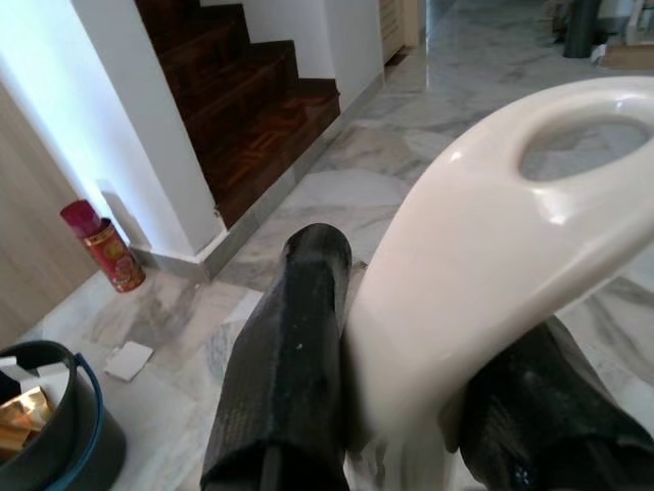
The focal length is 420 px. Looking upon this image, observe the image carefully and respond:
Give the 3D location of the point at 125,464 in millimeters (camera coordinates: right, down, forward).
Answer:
(-448, 496, 907)

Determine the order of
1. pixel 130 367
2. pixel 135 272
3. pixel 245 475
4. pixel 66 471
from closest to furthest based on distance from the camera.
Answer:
pixel 245 475 → pixel 66 471 → pixel 130 367 → pixel 135 272

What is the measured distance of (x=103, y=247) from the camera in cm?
123.9

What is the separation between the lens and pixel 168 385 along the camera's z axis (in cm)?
104.4

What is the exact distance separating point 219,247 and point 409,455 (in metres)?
1.308

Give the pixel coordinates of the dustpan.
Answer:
[480,257]

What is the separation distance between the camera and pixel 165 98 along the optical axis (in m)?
1.063

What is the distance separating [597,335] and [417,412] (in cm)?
110.3

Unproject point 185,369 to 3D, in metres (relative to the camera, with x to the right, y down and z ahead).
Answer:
(-0.370, 0.336, 1.073)

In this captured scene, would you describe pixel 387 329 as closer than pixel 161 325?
Yes

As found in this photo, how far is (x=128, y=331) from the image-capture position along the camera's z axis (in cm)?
121.3

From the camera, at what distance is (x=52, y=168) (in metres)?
1.278

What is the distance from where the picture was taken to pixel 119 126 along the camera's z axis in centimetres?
101.6

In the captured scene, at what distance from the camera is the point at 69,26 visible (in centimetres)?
87.5

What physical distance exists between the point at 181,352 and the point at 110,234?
431 millimetres

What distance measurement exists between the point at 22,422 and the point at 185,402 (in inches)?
12.58

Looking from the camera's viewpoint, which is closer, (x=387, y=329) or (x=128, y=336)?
(x=387, y=329)

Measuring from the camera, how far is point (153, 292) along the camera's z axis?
1.333 m
